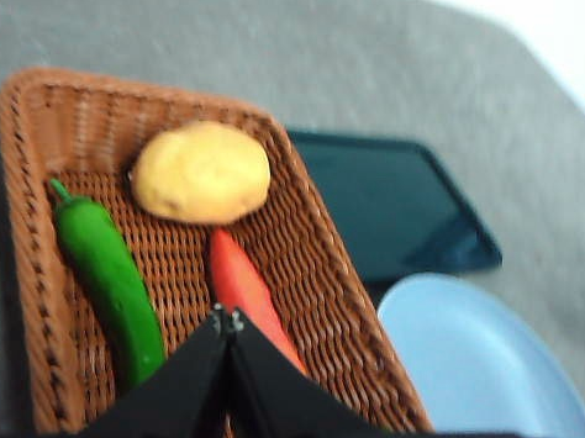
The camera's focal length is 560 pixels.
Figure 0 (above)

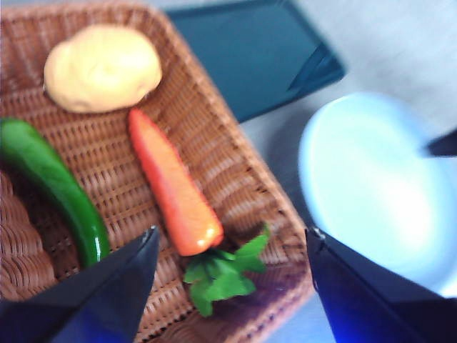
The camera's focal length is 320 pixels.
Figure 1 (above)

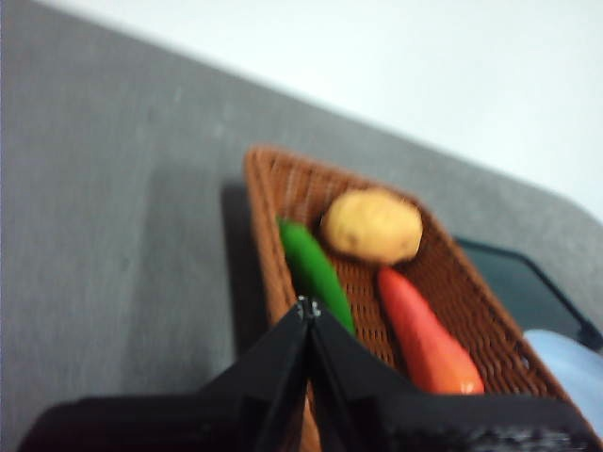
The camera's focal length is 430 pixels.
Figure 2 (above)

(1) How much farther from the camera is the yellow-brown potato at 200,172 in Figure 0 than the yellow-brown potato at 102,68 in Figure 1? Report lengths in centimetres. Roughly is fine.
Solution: 8
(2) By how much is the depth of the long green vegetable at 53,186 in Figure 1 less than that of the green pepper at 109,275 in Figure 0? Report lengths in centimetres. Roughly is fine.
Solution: 6
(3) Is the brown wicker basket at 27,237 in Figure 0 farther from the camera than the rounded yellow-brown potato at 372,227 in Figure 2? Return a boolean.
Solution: false
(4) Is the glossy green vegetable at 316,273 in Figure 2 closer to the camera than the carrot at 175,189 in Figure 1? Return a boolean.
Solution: false
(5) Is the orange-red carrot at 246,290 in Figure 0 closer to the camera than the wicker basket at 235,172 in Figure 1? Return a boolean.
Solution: false
